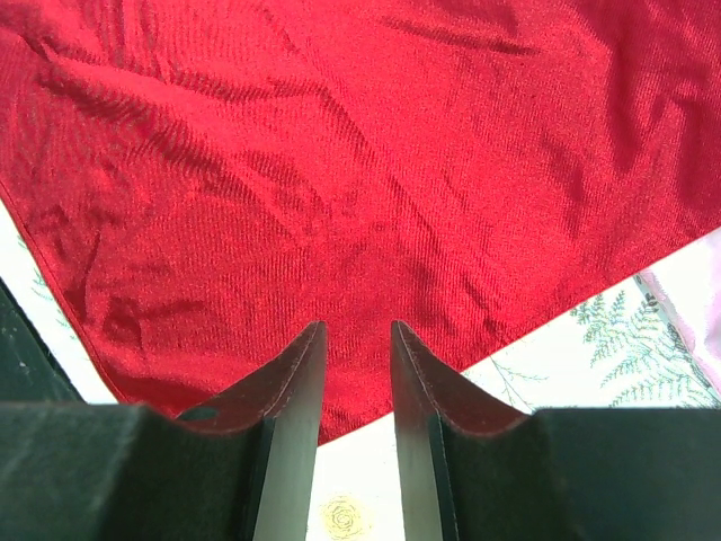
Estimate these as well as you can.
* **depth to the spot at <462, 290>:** 26.2cm
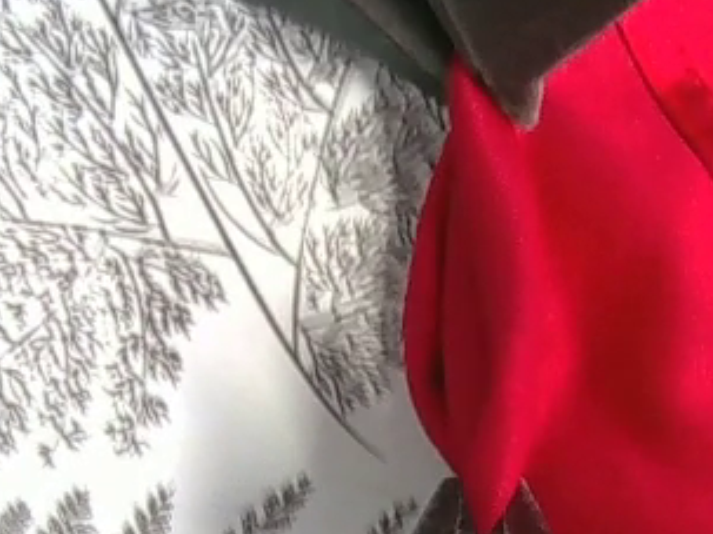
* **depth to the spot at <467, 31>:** 9.7cm
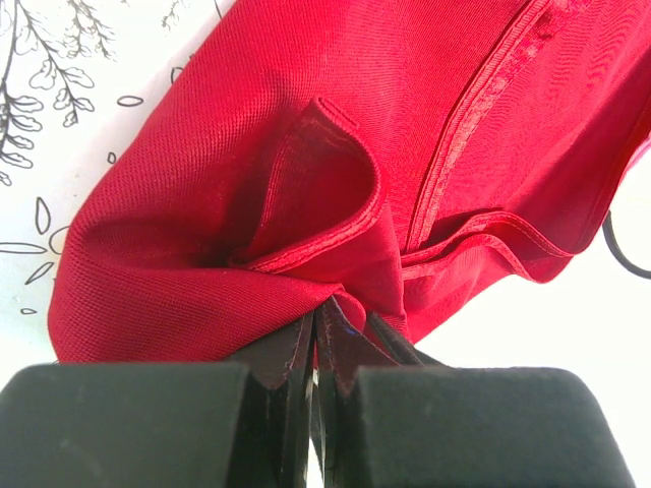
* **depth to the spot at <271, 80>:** 8.7cm
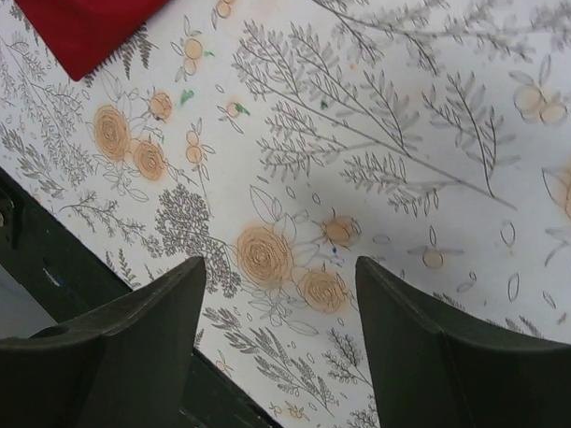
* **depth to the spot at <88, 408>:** 6.3cm
